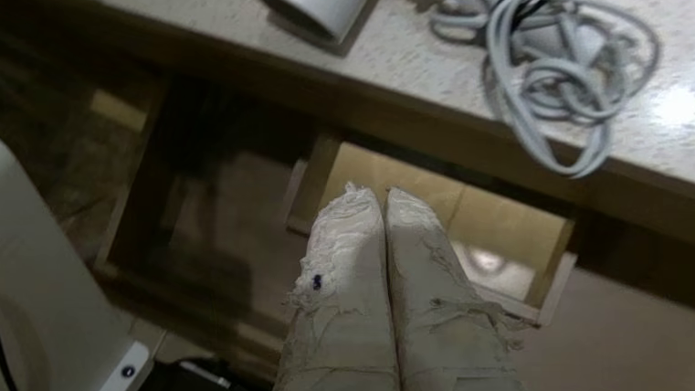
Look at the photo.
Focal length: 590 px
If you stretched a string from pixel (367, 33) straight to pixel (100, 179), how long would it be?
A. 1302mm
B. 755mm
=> B.
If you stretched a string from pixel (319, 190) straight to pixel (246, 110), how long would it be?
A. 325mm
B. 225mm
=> B.
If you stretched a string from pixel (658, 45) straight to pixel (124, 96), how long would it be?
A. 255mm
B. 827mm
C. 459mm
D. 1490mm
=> B.
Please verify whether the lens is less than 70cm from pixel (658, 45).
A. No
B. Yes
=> B.
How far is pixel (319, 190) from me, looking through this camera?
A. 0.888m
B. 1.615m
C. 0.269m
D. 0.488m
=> A.
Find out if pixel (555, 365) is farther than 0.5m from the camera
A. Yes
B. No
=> A.
